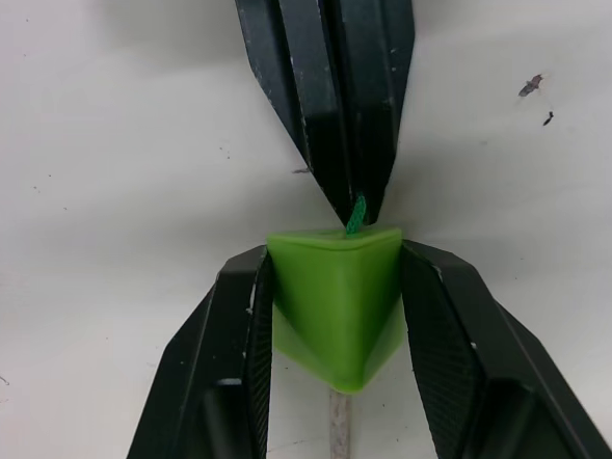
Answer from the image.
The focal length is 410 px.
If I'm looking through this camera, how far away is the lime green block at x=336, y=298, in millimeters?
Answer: 78
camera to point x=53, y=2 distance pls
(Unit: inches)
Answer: 4.2
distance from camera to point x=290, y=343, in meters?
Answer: 0.094
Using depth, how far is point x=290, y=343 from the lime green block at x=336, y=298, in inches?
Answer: 0.9
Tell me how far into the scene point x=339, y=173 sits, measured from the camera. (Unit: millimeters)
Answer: 91
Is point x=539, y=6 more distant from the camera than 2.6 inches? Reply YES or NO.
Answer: YES
